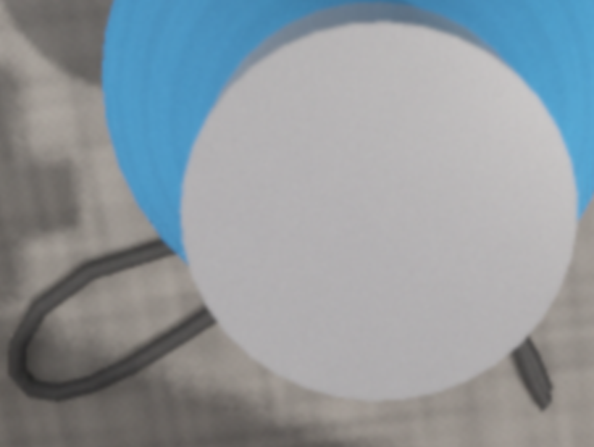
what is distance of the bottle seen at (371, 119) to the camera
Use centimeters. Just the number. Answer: 8.0
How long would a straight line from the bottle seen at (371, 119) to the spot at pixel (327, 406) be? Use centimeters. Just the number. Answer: 20.5
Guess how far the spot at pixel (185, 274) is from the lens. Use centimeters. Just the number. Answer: 26.8
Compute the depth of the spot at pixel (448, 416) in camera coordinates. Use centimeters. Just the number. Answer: 27.7
